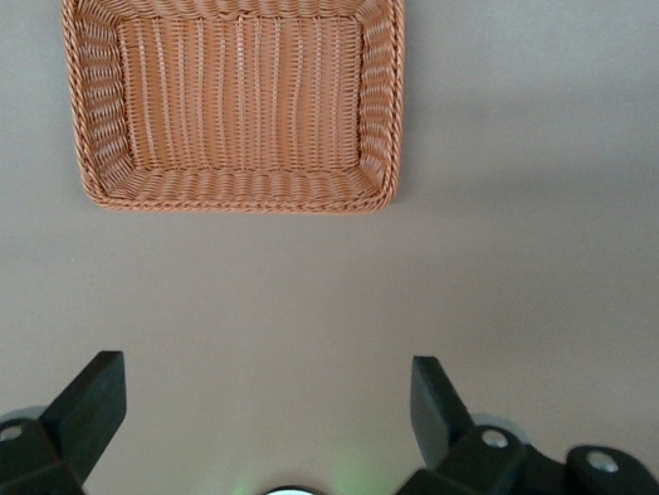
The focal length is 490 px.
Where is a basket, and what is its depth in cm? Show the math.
Position in the image: (233, 91)
Endpoints: (71, 91), (401, 91)
Size in pixels = 401 - 71 = 330 px
True size ≈ 34.3 cm
Distance = focal length · true size / size in pixels = 490 · 34.3 / 330 = 50.9 cm
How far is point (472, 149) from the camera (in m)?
0.569
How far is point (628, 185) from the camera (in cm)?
57.5
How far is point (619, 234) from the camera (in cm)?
58.9
